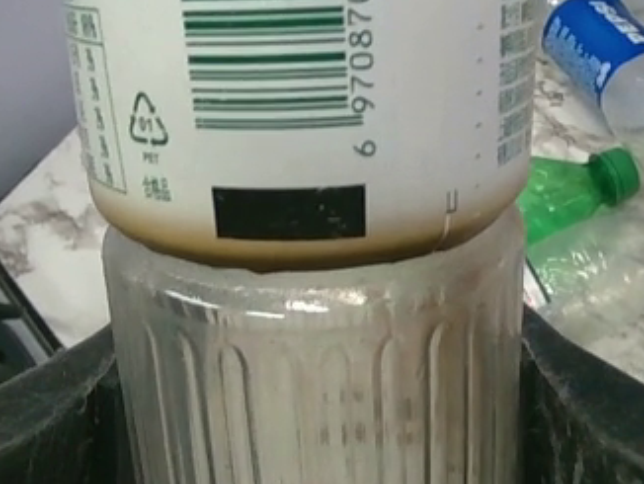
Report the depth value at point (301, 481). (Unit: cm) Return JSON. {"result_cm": 8.1}
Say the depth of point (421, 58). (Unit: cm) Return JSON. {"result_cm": 7.0}
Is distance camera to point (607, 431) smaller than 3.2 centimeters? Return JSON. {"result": false}
